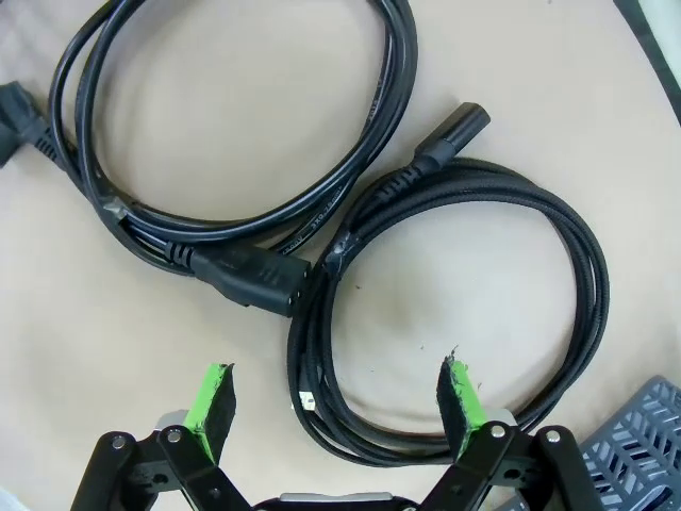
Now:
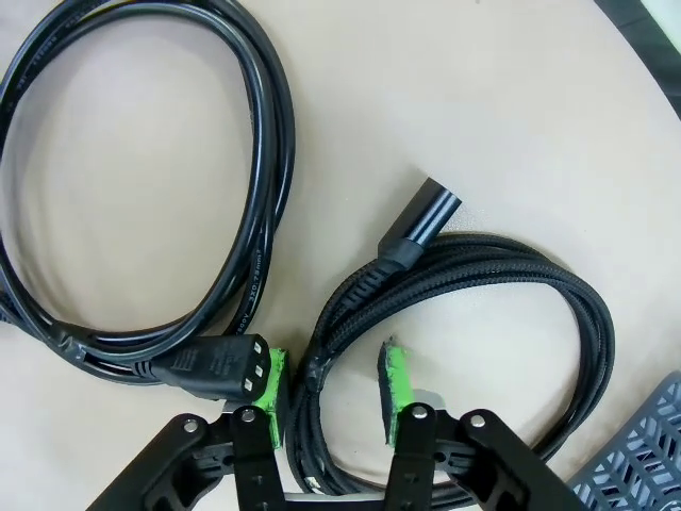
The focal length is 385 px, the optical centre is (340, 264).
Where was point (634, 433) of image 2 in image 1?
[620, 425]
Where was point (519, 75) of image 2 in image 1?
[568, 65]
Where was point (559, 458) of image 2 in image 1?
hidden
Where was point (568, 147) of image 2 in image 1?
[597, 131]
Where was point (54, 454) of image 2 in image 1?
[35, 344]
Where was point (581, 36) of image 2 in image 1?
[617, 52]
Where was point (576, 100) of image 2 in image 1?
[607, 97]
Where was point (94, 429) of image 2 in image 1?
[95, 315]
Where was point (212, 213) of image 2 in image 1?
[308, 101]
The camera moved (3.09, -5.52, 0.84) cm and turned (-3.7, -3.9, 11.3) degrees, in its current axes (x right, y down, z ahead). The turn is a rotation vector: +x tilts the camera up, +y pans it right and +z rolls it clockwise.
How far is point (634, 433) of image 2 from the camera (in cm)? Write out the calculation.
Match in image 1: (620, 425)
Lens distortion: too large to triangulate
Depth by eye ≈ 18.9 cm
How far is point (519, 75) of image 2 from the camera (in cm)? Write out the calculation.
Match in image 1: (568, 65)
Lens distortion: too large to triangulate
Depth by eye ≈ 12.7 cm
